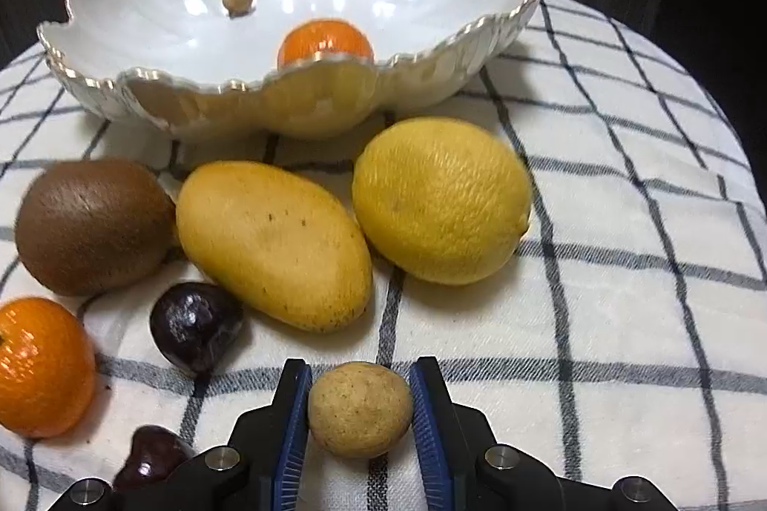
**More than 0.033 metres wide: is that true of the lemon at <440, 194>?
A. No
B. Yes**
B

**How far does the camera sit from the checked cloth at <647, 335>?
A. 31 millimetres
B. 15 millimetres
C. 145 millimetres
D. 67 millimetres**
C

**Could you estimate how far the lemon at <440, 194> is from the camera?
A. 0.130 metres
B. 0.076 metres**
A

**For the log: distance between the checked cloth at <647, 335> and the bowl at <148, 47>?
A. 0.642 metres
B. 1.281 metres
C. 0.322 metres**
C

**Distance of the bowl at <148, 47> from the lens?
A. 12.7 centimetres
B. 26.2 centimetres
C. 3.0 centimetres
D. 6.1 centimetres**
B

